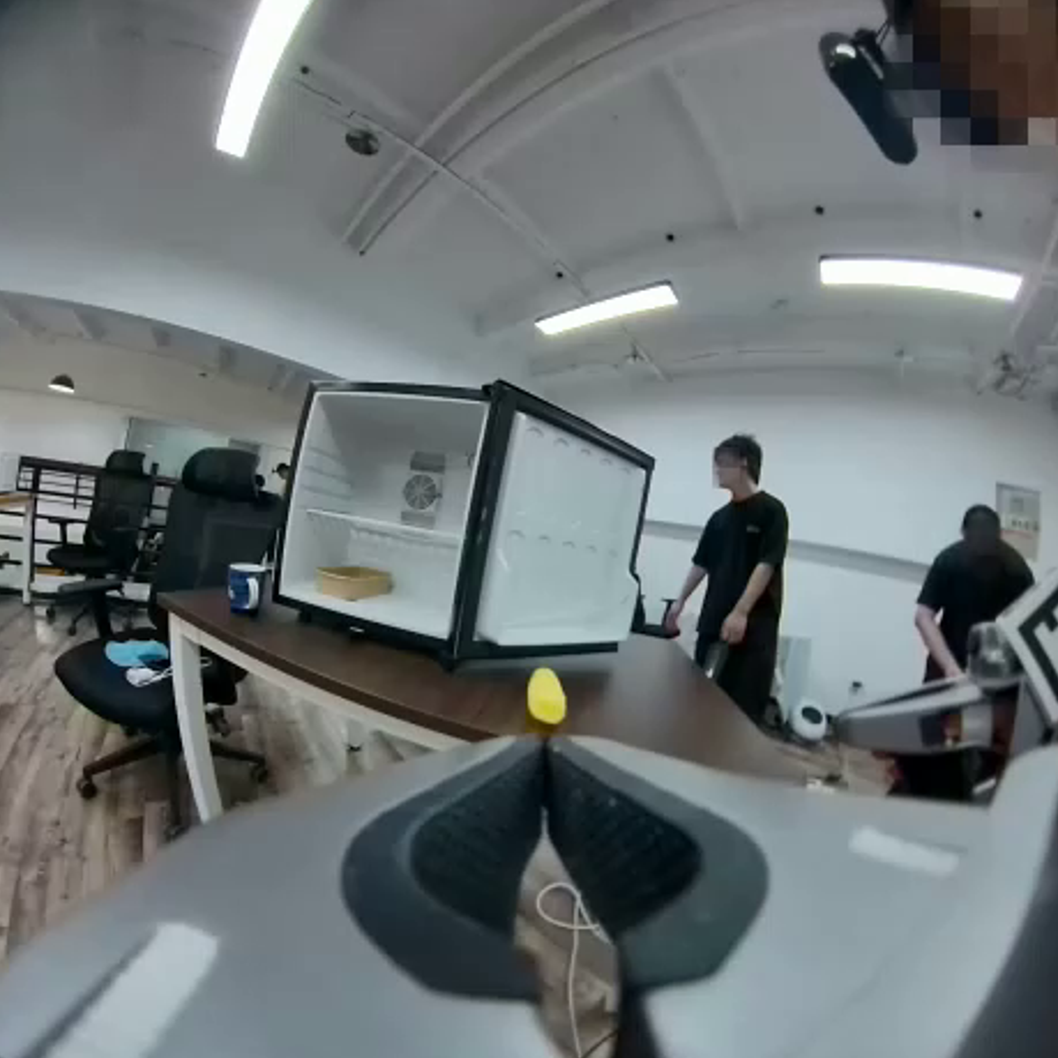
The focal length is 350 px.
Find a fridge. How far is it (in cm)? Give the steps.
Position in the image: (496, 508)
Opposite edges: (443, 661), (487, 388)
Size in pixels = sqrt((487 - 443)^2 + (661 - 388)^2) = 277 px
True size: about 47.5 cm
Distance from the camera = focal length * true size / size in pixels = 350 * 47.5 / 277 = 60.0 cm
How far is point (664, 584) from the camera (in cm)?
331.8
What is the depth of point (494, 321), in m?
3.34
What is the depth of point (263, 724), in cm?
125.4
